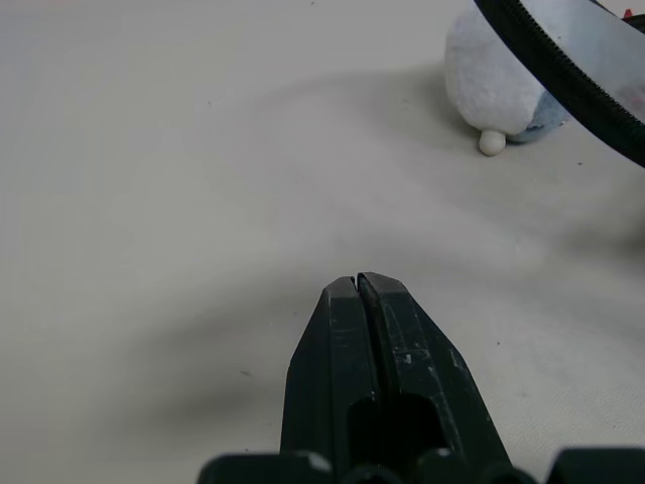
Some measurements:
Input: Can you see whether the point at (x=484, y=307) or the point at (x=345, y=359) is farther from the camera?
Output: The point at (x=484, y=307)
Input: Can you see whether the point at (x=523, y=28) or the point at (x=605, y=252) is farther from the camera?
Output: The point at (x=605, y=252)
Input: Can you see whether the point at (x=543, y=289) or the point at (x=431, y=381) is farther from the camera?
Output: The point at (x=543, y=289)
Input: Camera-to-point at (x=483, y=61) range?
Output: Roughly 18 centimeters
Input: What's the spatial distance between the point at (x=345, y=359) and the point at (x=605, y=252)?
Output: Roughly 15 centimeters
